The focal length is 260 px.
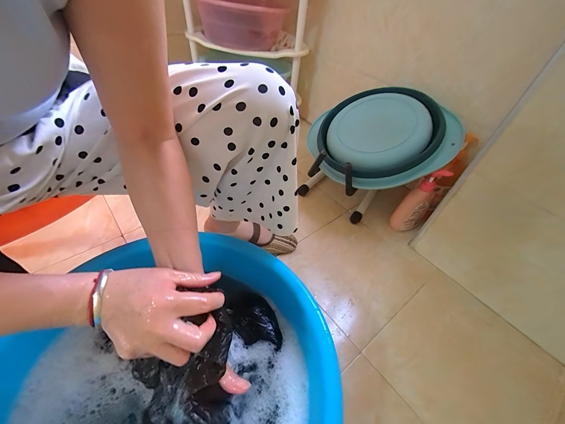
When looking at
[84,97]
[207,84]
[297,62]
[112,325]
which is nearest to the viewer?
[112,325]

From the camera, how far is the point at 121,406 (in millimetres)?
391

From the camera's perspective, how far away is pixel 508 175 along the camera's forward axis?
19.54 inches

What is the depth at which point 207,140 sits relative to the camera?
1.140 feet

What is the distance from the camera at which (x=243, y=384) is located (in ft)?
0.952

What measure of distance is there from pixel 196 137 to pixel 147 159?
7.0 cm

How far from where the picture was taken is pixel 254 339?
0.467 metres

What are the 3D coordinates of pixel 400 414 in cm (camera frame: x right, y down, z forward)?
(22.1, 38.0, 48.7)

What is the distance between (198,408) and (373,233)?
64.8cm

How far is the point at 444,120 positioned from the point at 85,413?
91.8 cm

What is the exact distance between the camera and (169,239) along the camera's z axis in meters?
0.320

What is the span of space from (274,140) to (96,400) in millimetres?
471

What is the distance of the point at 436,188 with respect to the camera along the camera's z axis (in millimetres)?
754

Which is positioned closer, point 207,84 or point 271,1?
point 207,84

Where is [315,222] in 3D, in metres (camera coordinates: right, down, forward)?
(0.102, 0.034, 0.799)

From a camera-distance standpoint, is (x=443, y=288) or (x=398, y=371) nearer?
(x=398, y=371)

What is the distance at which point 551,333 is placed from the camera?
1.842ft

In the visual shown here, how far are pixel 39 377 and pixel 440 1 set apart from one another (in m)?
1.073

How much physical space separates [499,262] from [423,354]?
28.3 centimetres

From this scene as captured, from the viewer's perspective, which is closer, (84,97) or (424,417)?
(84,97)

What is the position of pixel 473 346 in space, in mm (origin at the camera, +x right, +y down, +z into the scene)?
(433, 303, 585)

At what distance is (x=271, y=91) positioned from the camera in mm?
321

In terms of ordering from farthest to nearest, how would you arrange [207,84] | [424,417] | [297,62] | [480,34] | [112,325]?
[297,62] → [480,34] → [424,417] → [207,84] → [112,325]
